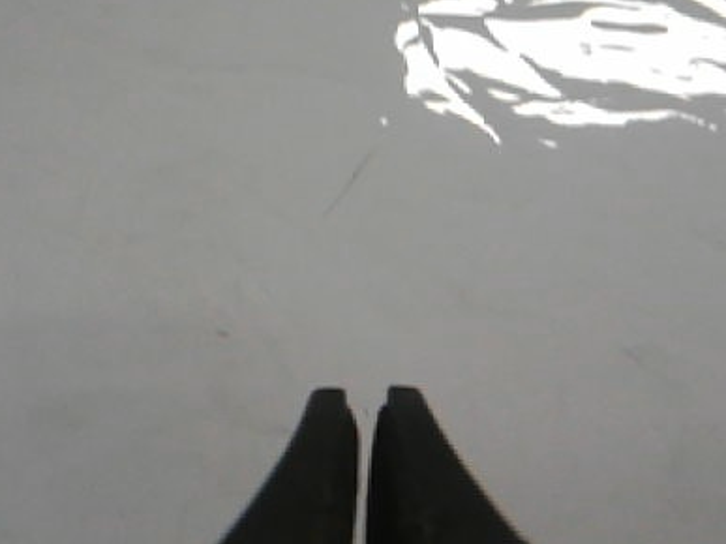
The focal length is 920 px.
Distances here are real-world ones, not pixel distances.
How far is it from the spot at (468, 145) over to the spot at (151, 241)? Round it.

7 cm

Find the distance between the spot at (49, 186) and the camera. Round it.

18 cm

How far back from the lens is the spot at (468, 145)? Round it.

19 cm

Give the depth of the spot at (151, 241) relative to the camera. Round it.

18 cm

